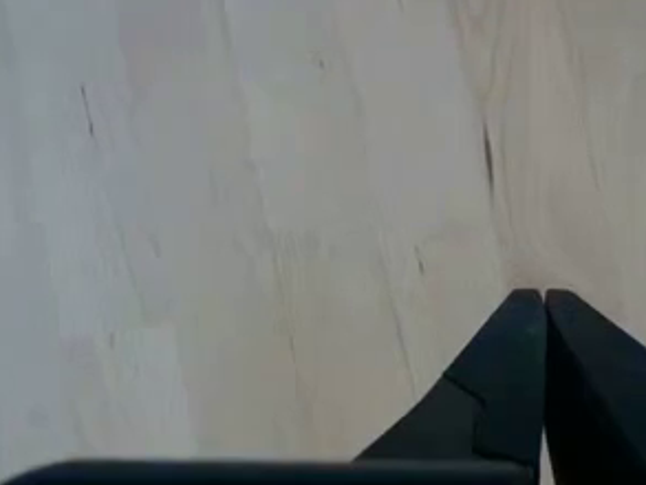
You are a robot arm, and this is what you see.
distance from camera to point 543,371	7.5 cm
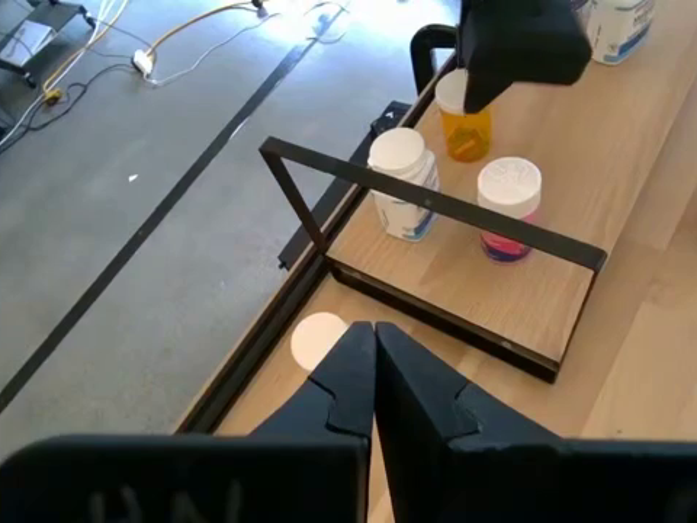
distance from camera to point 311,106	179.6 cm
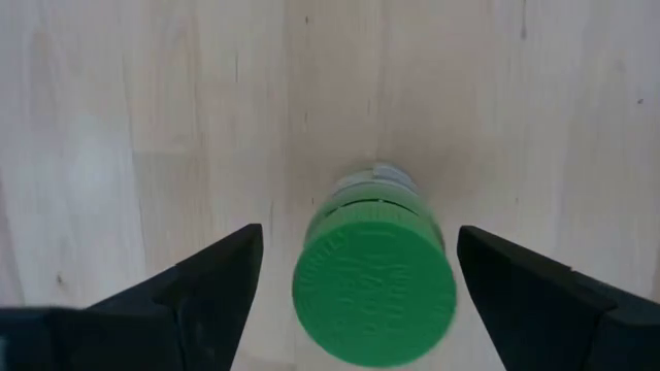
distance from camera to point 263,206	18.9 cm
